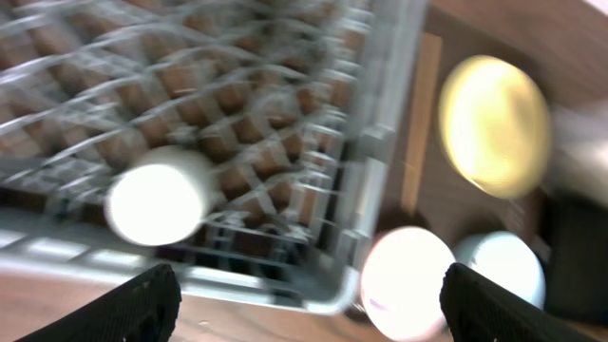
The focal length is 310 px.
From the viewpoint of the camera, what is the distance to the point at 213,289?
224 millimetres

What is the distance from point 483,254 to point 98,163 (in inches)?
17.95

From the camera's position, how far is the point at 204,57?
308 mm

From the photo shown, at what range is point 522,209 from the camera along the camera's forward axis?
0.46 m

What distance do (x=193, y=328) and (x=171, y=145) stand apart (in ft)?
0.60

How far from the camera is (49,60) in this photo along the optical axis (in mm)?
260

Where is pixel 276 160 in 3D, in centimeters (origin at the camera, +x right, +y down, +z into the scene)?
(-3.2, -1.2, 33.2)

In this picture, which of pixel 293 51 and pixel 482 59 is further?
pixel 482 59

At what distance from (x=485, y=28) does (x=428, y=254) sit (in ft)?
1.11

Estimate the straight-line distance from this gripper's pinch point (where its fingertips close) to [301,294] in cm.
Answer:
17.9

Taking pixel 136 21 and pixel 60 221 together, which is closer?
pixel 60 221

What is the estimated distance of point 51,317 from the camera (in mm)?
272

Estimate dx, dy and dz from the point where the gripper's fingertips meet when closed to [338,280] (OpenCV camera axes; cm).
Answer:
(2.9, 6.2, 17.4)

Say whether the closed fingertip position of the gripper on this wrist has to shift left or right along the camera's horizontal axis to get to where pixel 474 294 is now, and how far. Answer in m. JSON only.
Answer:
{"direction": "right", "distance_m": 0.043}

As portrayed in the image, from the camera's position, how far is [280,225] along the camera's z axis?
32.6 centimetres

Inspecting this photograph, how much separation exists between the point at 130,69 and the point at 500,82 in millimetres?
468

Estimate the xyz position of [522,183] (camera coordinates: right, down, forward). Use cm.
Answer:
(31.5, 1.8, 44.4)

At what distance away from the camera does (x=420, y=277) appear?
0.38 meters

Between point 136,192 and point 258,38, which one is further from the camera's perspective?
point 258,38

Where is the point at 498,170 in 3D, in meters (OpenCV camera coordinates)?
(0.275, -0.001, 0.440)

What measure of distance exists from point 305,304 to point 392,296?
0.18 m

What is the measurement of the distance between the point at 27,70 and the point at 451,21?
1.570 ft

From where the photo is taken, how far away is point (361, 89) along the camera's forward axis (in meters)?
0.33

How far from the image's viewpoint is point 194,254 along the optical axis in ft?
0.96

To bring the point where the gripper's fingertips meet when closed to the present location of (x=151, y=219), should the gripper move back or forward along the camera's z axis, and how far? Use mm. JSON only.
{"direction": "forward", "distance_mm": 110}

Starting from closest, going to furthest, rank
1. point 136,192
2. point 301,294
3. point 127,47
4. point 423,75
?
point 136,192, point 301,294, point 127,47, point 423,75

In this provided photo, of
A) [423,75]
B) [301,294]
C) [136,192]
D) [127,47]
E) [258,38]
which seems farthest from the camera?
[423,75]
